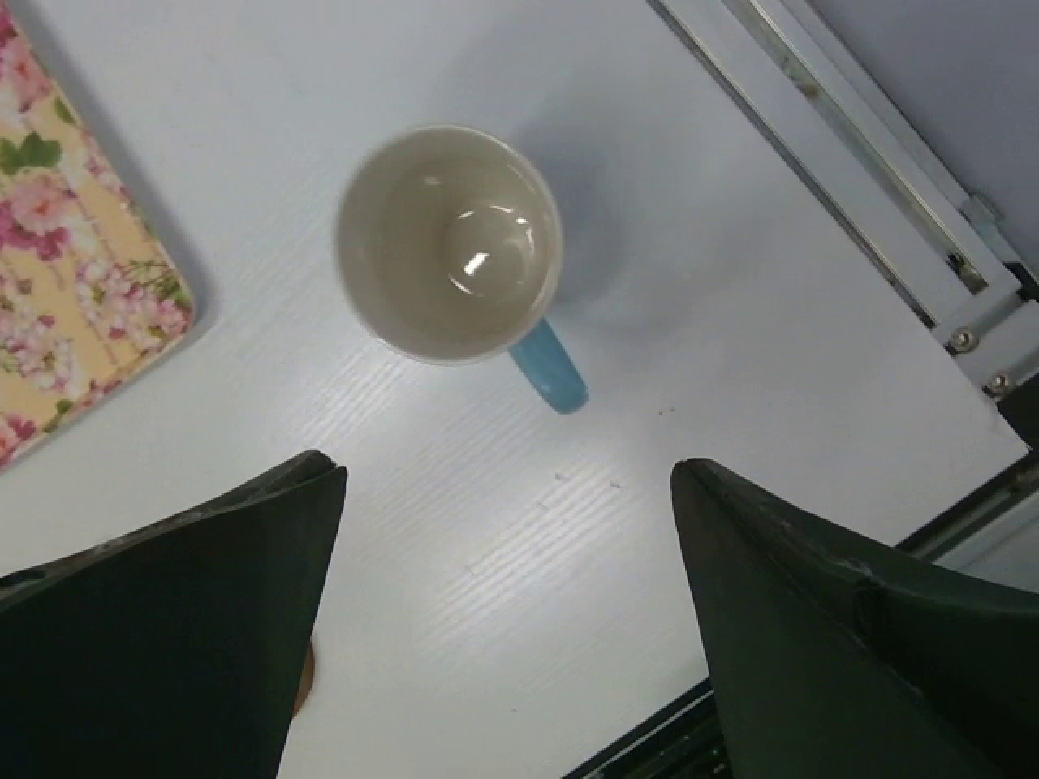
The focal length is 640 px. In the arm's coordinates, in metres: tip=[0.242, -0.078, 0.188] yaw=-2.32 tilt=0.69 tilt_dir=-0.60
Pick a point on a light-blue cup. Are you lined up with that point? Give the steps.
Light-blue cup: at (448, 219)
Where the gripper would land if it went straight down: (537, 391)
Offset right in the image: about -0.052 m
Offset up in the image: about 0.068 m
Image right, in the arm's axes = (cos(yaw), sin(yaw)) = (cos(-2.32), sin(-2.32)) = (-0.681, -0.732)
Image up, in the arm's axes = (-sin(yaw), cos(yaw)) = (0.732, -0.681)
Move = offset right * image right + offset up * image up = -0.052 * (-0.681, -0.732) + 0.068 * (0.732, -0.681) = (0.085, -0.008) m
Target = tip + move = (0.242, -0.078) + (0.085, -0.008) = (0.327, -0.086) m
Distance to move = sqrt(0.085^2 + (-0.008)^2) = 0.085 m
Lined up (within 0.02 m)? 0.085 >= 0.02, so no
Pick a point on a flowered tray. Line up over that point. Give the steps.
Flowered tray: at (94, 301)
Where the gripper would land if it went straight down: (537, 391)
Offset right in the image: about -0.251 m
Offset up in the image: about 0.026 m
Image right, in the arm's axes = (cos(yaw), sin(yaw)) = (cos(-2.32), sin(-2.32)) = (-0.681, -0.732)
Image up, in the arm's axes = (-sin(yaw), cos(yaw)) = (0.732, -0.681)
Move = offset right * image right + offset up * image up = -0.251 * (-0.681, -0.732) + 0.026 * (0.732, -0.681) = (0.190, 0.166) m
Target = tip + move = (0.242, -0.078) + (0.190, 0.166) = (0.432, 0.088) m
Distance to move = sqrt(0.190^2 + 0.166^2) = 0.252 m
Lined up before the move (within 0.02 m)? 0.252 >= 0.02, so no
